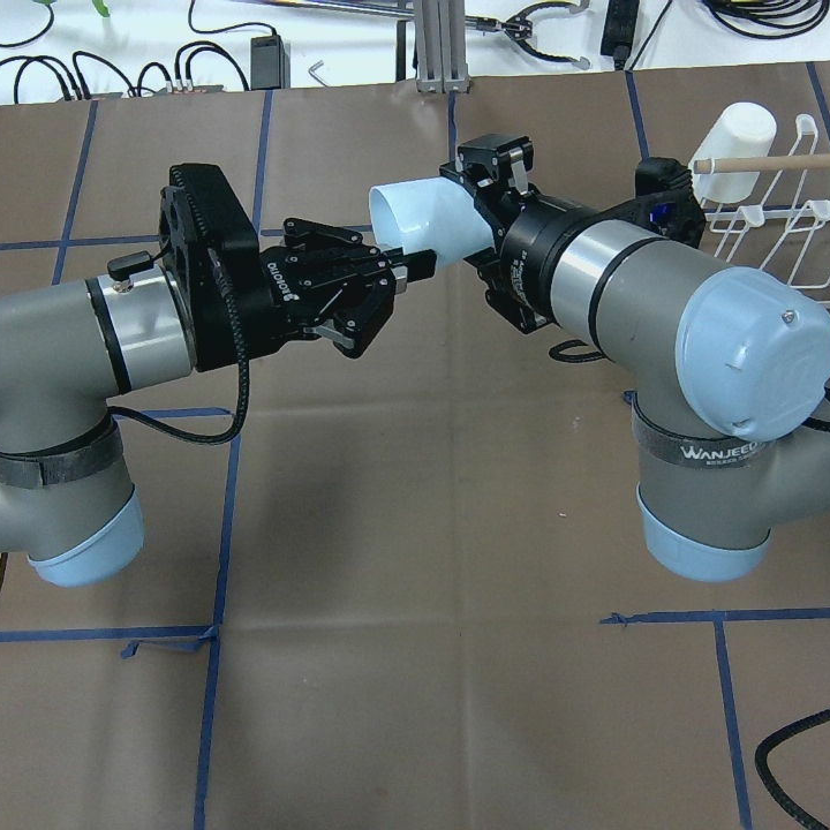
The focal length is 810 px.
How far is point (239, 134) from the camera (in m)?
1.06
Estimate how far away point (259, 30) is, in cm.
124.4
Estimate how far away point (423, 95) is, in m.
1.06
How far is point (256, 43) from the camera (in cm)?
121.9
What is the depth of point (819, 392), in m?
0.40
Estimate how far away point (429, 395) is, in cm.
89.2
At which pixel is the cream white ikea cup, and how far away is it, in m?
(744, 129), 0.817 m
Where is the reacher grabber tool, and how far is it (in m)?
(517, 23), 1.217 m
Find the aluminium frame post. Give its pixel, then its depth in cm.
(443, 69), 103.6 cm
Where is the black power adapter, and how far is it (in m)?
(619, 23), 1.188 m
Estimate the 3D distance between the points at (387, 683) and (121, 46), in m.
1.05
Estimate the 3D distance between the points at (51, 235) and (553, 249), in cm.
76.8
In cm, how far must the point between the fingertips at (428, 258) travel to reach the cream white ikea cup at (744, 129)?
42.5
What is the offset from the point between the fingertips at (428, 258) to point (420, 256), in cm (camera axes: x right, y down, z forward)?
-0.6, 0.1, -1.5
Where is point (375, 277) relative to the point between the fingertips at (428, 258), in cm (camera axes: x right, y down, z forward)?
-3.7, 1.9, -3.2
